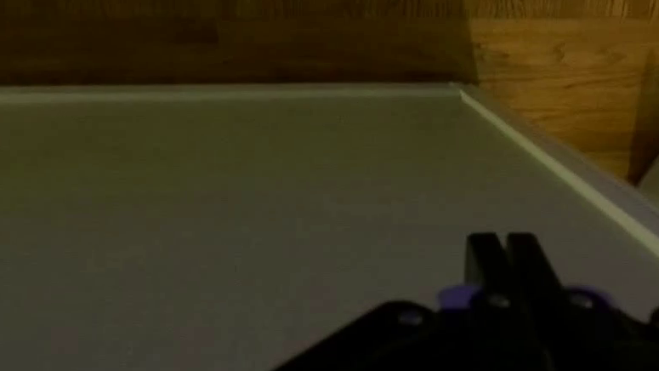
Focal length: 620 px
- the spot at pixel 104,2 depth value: 143.1 cm.
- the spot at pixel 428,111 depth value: 115.7 cm.
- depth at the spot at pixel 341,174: 77.8 cm.
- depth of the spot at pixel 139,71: 147.1 cm.
